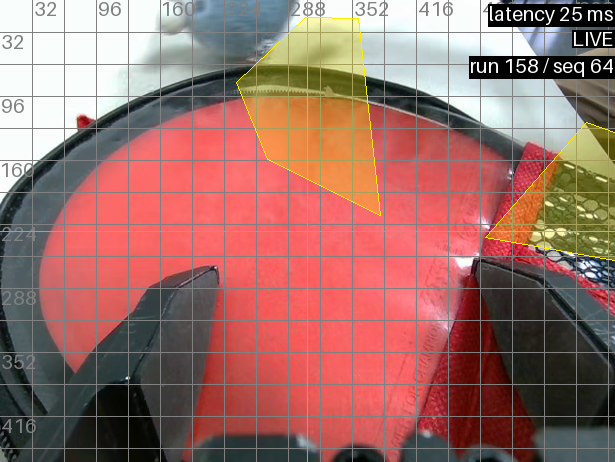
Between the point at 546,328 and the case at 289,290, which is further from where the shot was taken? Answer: case at 289,290
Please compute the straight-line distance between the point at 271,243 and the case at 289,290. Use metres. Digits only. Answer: 0.017
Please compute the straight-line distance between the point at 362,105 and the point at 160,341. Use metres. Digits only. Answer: 0.129
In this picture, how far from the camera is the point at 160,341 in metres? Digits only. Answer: 0.065
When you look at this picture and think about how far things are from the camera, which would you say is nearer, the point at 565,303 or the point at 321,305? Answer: point at 565,303
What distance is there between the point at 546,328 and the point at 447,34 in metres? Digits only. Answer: 0.254
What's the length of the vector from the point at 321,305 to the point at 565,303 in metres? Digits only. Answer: 0.057
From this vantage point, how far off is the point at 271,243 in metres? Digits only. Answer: 0.117
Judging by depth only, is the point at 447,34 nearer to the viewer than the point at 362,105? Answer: No
